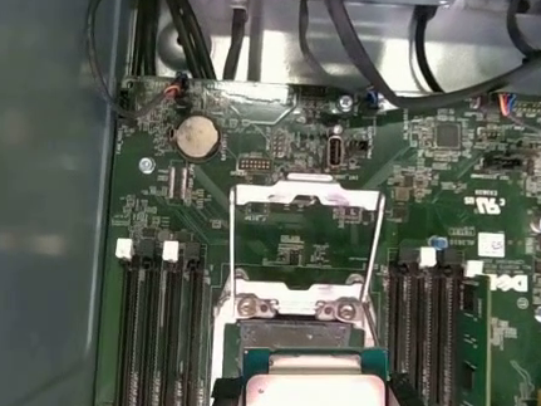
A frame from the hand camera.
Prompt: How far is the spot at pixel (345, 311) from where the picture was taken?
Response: Roughly 229 mm

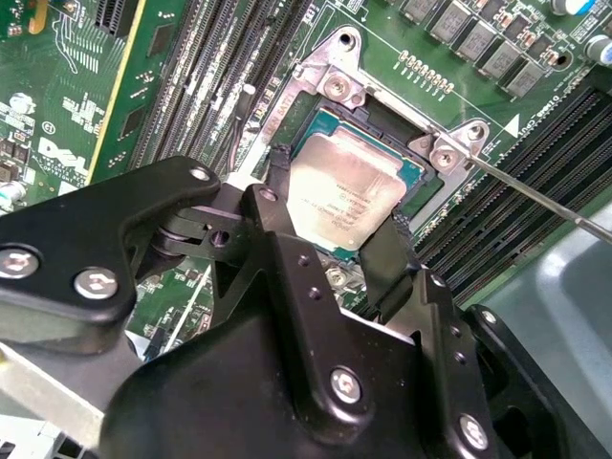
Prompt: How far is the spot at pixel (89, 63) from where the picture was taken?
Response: Roughly 134 mm

